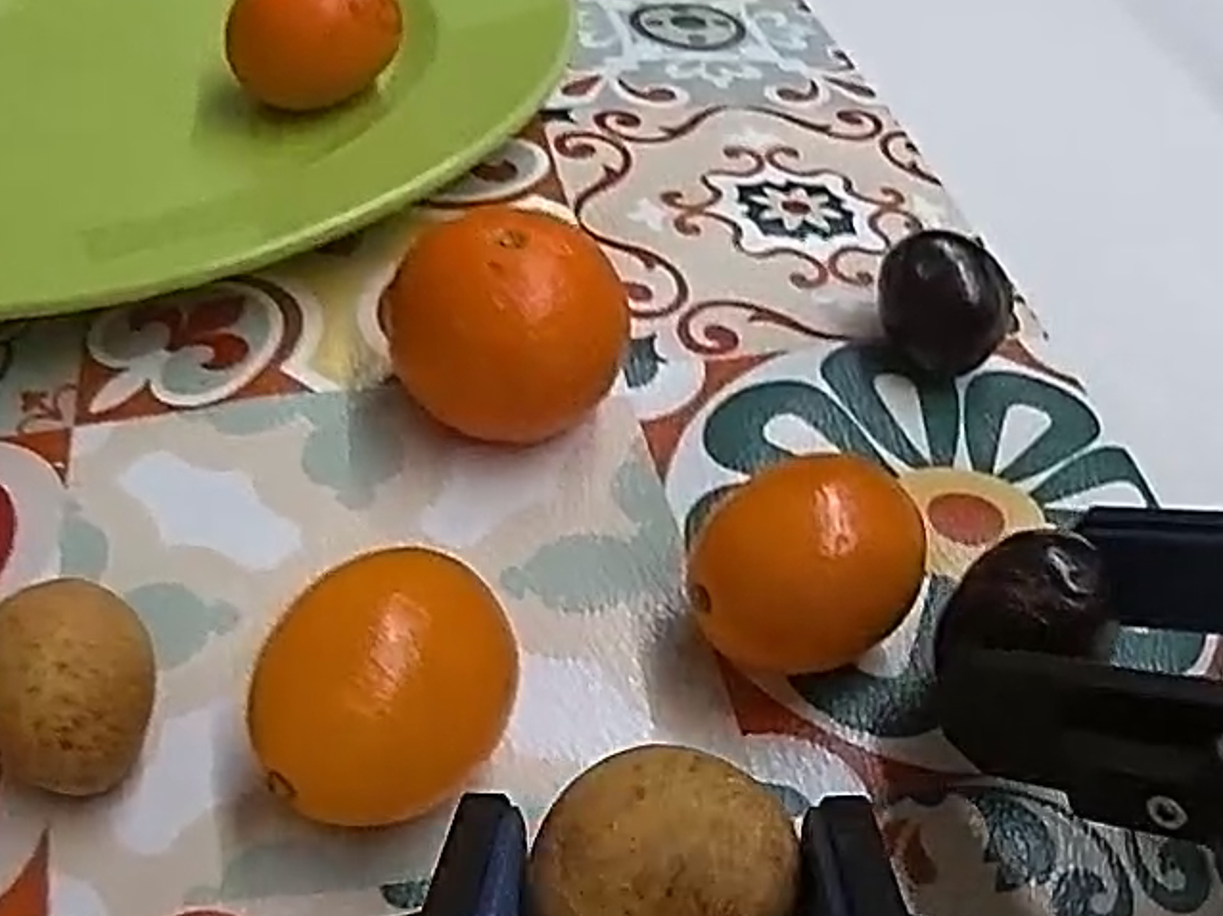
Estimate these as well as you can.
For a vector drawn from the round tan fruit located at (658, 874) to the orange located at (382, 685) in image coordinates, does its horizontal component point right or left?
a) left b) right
a)
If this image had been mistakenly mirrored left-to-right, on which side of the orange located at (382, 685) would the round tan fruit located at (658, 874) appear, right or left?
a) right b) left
b)
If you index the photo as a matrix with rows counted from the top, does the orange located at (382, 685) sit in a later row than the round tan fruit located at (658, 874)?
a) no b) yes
a)
